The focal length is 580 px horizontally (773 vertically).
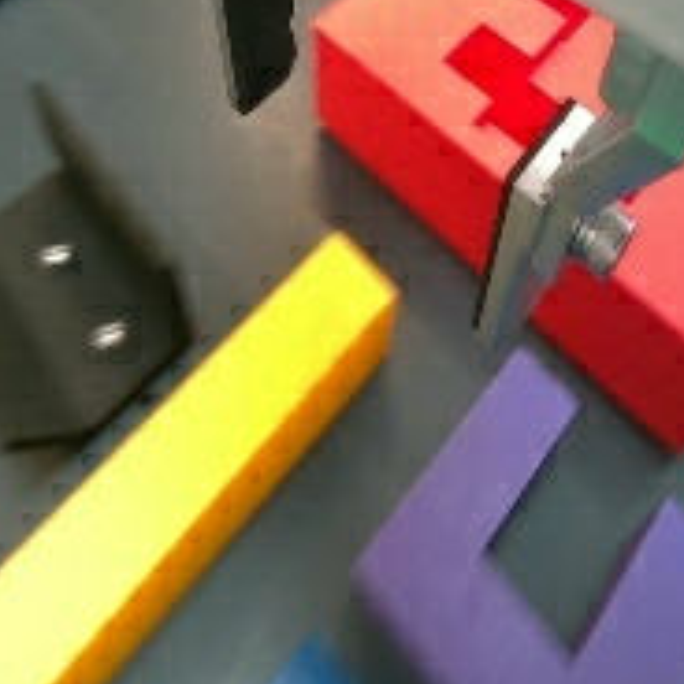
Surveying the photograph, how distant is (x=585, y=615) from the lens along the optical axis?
23.3cm

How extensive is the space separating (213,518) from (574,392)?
0.169 metres

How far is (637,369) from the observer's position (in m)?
0.249

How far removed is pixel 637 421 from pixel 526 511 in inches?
2.56

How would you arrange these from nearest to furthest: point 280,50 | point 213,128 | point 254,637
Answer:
point 280,50, point 254,637, point 213,128

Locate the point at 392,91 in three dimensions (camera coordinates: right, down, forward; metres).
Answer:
(0.024, -0.092, 0.279)

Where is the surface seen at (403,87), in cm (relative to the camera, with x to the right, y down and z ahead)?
(3.0, -9.3, 27.8)

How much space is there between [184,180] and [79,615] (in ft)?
0.618

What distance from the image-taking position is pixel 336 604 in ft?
0.769

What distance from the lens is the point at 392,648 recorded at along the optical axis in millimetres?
228

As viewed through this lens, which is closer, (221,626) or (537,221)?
(537,221)

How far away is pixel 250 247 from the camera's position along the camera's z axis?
1.003 feet

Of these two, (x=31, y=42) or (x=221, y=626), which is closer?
(x=221, y=626)

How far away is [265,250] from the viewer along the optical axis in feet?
0.999

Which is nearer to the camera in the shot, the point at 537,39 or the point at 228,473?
the point at 228,473

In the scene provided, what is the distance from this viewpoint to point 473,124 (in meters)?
0.270

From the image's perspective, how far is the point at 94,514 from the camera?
8.25 inches

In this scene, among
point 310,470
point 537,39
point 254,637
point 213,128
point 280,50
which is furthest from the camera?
point 213,128

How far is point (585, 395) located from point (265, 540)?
15.4 cm

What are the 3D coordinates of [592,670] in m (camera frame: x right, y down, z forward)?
(0.084, 0.083, 0.198)

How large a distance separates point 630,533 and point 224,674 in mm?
171

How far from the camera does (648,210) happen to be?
247mm

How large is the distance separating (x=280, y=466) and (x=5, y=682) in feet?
0.359
